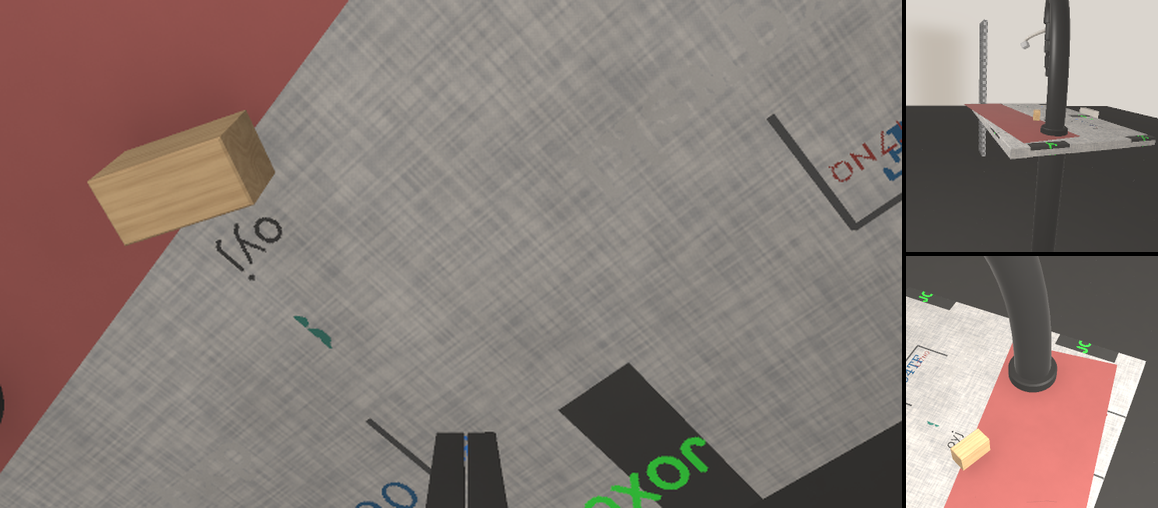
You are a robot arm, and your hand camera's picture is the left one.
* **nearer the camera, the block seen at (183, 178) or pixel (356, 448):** The block seen at (183, 178).
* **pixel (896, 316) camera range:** 337 mm.
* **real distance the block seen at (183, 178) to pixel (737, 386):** 264 mm.
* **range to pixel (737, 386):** 357 mm.
